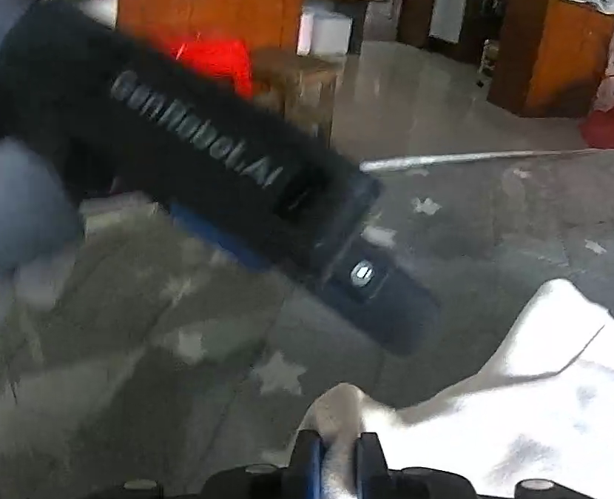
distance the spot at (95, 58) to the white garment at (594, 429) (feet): 0.6
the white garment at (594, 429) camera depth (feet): 0.5
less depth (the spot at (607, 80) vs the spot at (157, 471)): spot at (157, 471)
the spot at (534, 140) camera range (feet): 9.3
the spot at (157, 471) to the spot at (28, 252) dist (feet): 0.3
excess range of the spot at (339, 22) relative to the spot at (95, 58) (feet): 12.2
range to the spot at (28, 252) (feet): 0.4
